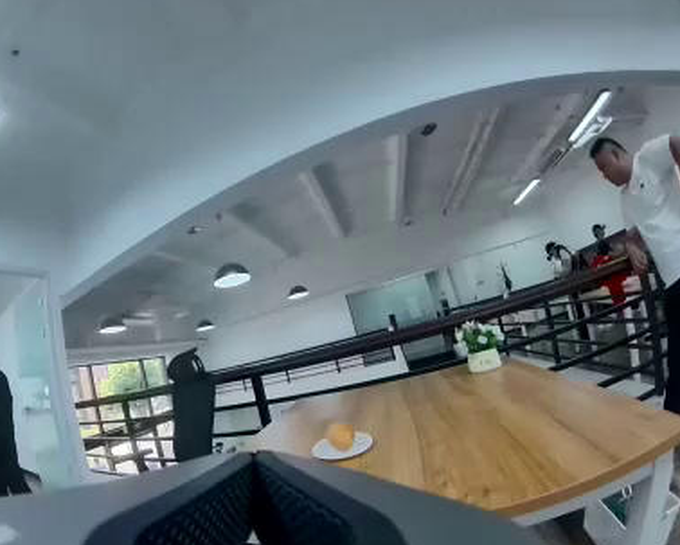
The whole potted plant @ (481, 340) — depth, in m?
About 0.999 m.
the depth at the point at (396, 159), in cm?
The depth is 434.7 cm.
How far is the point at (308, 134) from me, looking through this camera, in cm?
Approximately 164.2 cm.
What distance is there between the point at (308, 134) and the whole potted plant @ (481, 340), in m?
1.449 m or so.
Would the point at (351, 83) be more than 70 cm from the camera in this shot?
Yes.
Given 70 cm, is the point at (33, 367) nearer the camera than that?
No.
